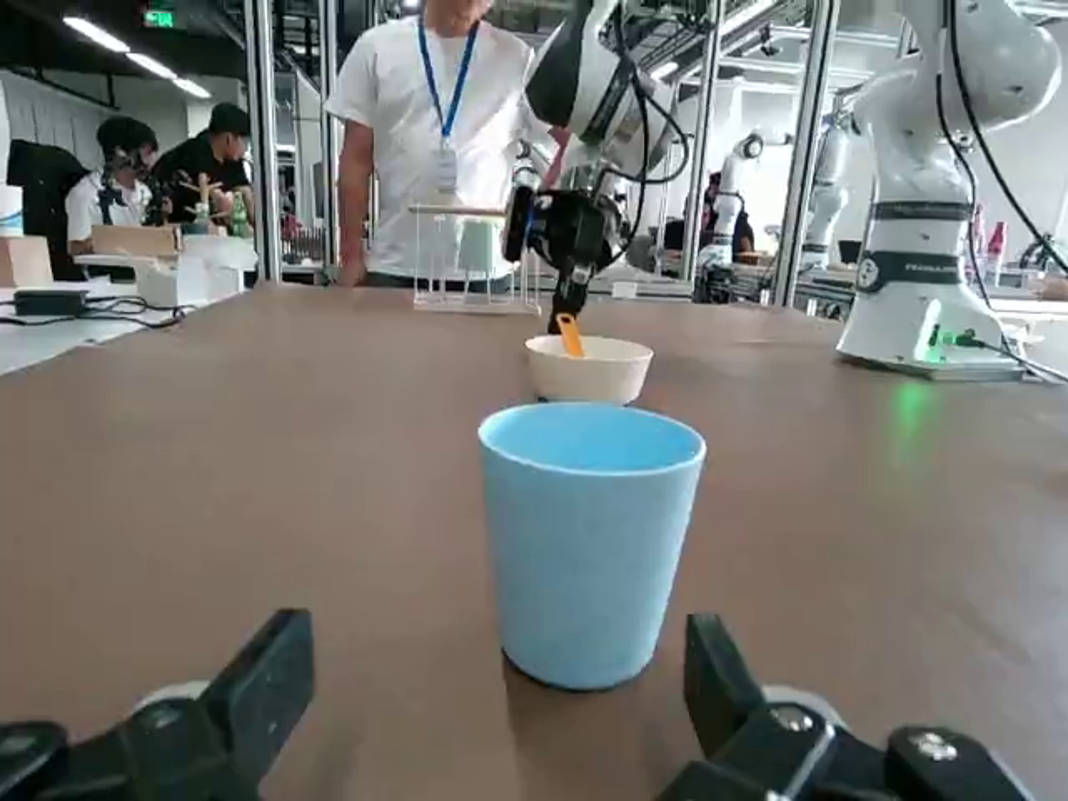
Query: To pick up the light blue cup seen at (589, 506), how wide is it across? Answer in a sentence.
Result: The width across the light blue cup seen at (589, 506) works out to 6.1 cm.
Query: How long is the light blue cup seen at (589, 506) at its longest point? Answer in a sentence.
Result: In real life, the light blue cup seen at (589, 506) is about 10.1 cm long.
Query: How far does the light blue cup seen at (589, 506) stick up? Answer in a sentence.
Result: The light blue cup seen at (589, 506) rises 8.6 cm from the work surface.
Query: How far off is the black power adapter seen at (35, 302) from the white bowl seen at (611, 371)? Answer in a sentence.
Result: The segment joining the white bowl seen at (611, 371) and the black power adapter seen at (35, 302) has a length of 86.5 cm.
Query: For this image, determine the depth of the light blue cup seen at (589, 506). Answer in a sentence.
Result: The light blue cup seen at (589, 506) appears at a camera distance of 18.8 cm.
